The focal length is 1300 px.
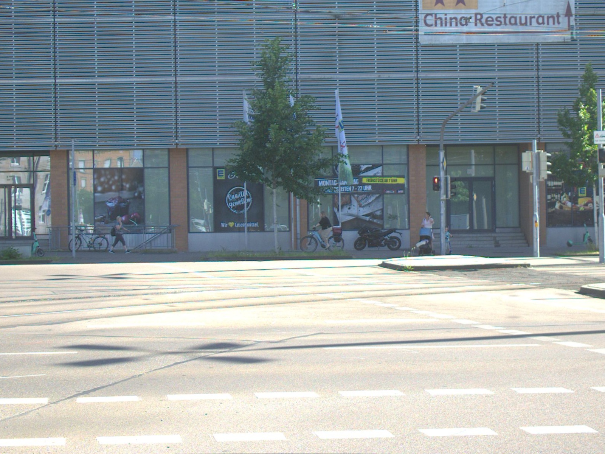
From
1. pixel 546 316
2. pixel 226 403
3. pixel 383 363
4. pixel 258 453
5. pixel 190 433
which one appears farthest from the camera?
pixel 546 316

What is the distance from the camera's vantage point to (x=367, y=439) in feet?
27.6

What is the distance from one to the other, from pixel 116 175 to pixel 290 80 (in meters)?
12.5

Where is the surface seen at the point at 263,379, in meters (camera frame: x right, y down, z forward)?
(-0.33, 1.29, 11.04)

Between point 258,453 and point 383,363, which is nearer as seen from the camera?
point 258,453

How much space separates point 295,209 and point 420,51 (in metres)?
8.89

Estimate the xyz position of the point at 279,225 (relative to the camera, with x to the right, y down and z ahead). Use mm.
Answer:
(-1025, -62, 58083)

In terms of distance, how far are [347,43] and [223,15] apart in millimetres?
5630

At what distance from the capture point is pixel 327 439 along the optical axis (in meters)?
8.34

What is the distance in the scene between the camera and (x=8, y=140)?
57517mm

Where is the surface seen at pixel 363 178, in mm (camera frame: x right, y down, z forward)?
(2589, -2067, 55409)

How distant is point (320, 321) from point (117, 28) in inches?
1687

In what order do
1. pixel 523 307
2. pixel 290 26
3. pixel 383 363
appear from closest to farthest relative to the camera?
pixel 383 363 → pixel 523 307 → pixel 290 26

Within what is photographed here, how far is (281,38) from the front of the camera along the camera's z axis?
4904 cm

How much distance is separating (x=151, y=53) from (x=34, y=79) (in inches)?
209

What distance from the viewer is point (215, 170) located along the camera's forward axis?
191 ft

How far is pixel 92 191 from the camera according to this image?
191 feet

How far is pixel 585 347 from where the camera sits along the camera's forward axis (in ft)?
45.2

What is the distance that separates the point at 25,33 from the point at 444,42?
732 inches

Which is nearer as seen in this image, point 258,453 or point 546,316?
point 258,453

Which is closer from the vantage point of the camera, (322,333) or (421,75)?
(322,333)

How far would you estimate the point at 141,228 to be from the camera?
191ft

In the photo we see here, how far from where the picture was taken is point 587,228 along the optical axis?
58251mm
